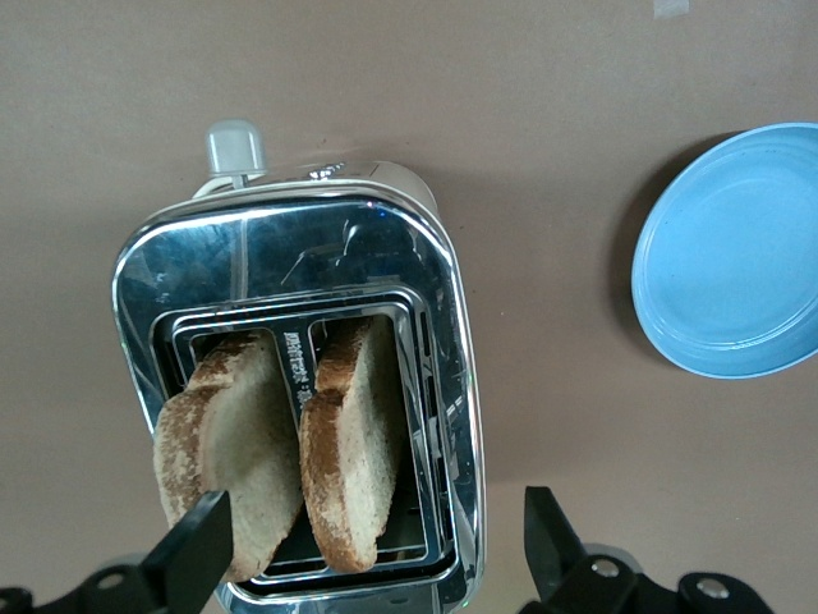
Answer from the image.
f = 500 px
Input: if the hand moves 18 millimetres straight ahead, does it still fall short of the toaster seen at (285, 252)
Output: yes
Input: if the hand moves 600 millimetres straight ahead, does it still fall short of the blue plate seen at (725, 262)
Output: no
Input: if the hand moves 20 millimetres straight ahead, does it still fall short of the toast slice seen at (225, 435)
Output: yes
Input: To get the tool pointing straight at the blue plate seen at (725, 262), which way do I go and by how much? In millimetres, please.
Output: 257 millimetres to the right and 81 millimetres up in the end effector's frame.
